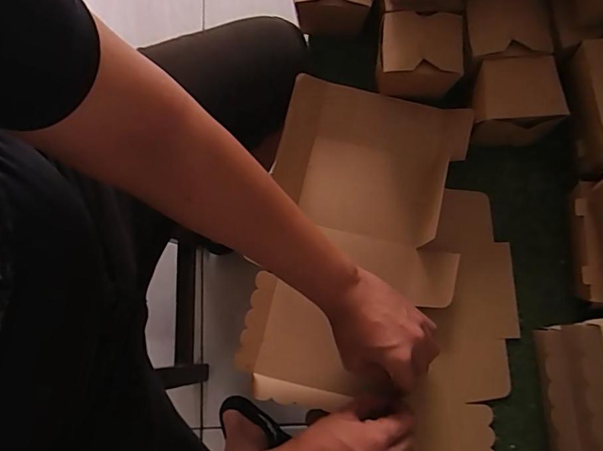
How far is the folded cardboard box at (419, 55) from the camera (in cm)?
56.6
